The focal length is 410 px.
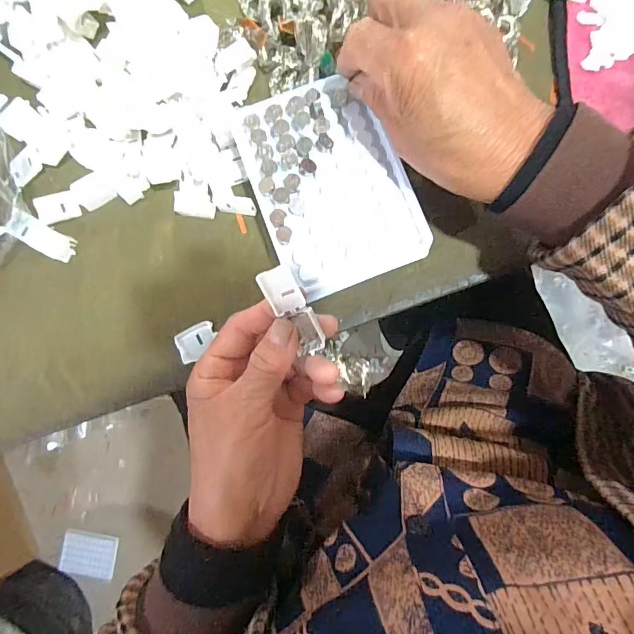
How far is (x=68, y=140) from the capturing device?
11.73 inches

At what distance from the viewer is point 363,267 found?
27.2 centimetres

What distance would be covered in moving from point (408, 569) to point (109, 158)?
31.7cm

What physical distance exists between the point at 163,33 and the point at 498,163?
25.9 centimetres

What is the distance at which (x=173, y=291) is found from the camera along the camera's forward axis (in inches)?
11.59

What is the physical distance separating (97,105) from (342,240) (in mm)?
208

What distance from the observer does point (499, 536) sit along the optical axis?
21.2 cm

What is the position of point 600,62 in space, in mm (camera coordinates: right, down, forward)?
(198, -178, 288)

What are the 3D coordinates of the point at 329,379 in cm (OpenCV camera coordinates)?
(0.7, 3.5, 23.1)

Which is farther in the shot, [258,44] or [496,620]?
[258,44]

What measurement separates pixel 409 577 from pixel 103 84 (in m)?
0.376

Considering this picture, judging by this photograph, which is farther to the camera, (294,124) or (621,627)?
(294,124)

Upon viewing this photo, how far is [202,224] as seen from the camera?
0.297m

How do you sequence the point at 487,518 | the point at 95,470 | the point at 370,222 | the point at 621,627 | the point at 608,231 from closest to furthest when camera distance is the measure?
the point at 621,627 → the point at 608,231 → the point at 487,518 → the point at 370,222 → the point at 95,470

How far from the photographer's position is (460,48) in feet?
0.644

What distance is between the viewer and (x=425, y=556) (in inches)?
8.26

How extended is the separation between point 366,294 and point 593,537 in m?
0.179

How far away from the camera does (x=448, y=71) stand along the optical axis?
0.197m

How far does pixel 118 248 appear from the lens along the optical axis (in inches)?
11.76

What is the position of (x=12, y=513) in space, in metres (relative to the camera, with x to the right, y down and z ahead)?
(-0.682, 0.441, 0.924)

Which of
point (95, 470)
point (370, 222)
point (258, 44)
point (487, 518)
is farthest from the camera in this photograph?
point (95, 470)

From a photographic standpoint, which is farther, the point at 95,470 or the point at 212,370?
the point at 95,470

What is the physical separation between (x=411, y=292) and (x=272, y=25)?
21.6 cm
